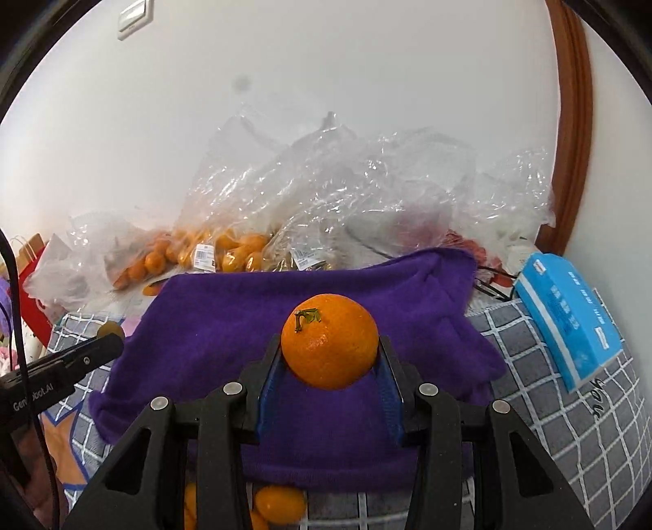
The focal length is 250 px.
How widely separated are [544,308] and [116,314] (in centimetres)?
57.2

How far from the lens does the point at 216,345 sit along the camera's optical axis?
23.9 centimetres

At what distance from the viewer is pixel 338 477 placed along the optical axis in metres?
0.118

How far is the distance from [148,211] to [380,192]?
444 millimetres

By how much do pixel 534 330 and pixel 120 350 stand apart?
0.385 m

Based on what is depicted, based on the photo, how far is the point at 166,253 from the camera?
36.8 centimetres

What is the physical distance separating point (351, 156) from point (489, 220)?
0.734 ft

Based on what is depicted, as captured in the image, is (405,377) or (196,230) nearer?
(405,377)

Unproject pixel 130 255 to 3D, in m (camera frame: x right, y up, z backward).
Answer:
(-0.311, 0.035, -0.297)

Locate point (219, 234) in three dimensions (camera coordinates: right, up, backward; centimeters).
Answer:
(-16.2, 6.3, -33.7)

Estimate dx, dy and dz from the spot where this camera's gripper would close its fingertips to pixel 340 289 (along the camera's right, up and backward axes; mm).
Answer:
(10, 23, -147)

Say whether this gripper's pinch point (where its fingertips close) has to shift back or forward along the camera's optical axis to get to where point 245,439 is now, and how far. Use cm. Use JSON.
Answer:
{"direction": "back", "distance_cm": 6.8}

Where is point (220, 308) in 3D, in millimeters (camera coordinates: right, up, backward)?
(-131, -37, -276)

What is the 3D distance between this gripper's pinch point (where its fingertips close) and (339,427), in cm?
9.1

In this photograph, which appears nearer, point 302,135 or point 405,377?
point 405,377

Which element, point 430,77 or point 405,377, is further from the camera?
point 430,77

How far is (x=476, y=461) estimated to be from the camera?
5.4 centimetres

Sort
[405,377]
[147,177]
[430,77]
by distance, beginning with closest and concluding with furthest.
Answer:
[405,377] < [430,77] < [147,177]

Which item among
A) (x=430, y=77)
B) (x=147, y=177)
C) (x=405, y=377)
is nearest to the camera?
(x=405, y=377)

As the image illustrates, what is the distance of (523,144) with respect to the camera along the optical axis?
11.85 inches

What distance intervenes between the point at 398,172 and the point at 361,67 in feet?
0.660

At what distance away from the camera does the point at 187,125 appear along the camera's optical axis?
0.303m

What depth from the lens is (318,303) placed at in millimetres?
105

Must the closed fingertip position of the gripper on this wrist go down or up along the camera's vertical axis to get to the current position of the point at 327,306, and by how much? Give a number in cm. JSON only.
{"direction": "up", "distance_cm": 2.4}

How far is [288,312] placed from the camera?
0.891ft

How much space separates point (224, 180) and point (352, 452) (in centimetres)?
34.7

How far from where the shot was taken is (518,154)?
10.19 inches
